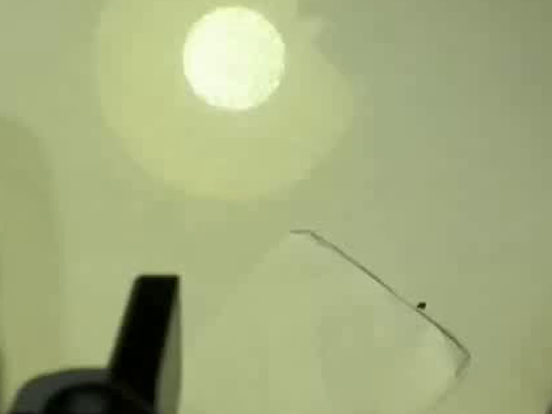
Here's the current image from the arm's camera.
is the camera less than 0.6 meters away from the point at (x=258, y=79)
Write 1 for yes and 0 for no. 1
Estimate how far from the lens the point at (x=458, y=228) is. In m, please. 0.506
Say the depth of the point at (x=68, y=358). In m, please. 0.548
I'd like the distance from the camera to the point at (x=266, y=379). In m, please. 0.541
